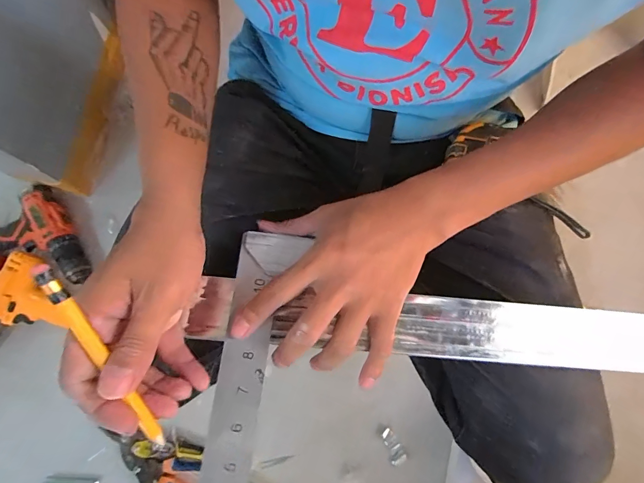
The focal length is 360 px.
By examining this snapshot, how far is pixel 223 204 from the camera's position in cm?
34.9

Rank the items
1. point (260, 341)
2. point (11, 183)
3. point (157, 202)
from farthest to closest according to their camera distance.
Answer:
point (11, 183), point (260, 341), point (157, 202)

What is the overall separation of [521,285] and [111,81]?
2.497 ft

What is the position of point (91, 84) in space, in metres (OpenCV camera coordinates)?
(-0.405, -0.275, 0.650)

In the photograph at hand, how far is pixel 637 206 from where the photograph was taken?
713 mm

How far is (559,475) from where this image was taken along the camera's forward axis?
0.29 meters

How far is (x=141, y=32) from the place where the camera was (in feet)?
0.96

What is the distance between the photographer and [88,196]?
2.228ft

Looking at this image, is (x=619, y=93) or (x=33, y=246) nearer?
(x=619, y=93)

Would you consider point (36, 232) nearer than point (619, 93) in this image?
No

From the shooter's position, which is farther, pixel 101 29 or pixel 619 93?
pixel 101 29

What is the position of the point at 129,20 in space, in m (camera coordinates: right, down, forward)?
(-0.155, -0.177, 0.297)

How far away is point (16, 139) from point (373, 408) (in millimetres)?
685

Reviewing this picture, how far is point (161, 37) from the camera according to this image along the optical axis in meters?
0.29

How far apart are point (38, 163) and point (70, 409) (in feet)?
1.57

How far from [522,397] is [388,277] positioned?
0.536 feet

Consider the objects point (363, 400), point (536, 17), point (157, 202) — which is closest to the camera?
point (536, 17)

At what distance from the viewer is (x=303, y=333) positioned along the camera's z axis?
26.0 cm

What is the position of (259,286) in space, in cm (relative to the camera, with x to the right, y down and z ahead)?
(-5.2, 3.8, 29.9)

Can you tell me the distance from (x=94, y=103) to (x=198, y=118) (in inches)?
19.38

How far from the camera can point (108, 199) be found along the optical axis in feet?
2.26

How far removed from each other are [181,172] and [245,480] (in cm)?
22.9

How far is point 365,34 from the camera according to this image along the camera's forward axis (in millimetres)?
272
